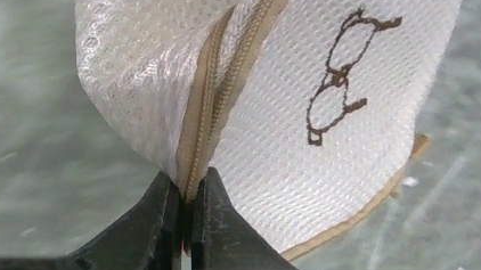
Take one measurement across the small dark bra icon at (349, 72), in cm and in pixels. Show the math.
Real size ≈ 5.0 cm
Opposite edges: (318, 145), (373, 18)
Size in pixels = √((373 − 318)² + (145 − 18)²) = 138 px
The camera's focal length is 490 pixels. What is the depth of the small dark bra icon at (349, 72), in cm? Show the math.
Distance from the camera = focal length × real size ÷ size in pixels = 490 × 5.0 ÷ 138 = 17.8 cm
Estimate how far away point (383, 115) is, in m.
0.204
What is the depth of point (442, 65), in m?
0.273
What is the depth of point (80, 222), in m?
0.217
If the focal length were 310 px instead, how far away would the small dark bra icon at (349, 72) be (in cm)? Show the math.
Distance from the camera = focal length × real size ÷ size in pixels = 310 × 5.0 ÷ 138 = 11.2 cm
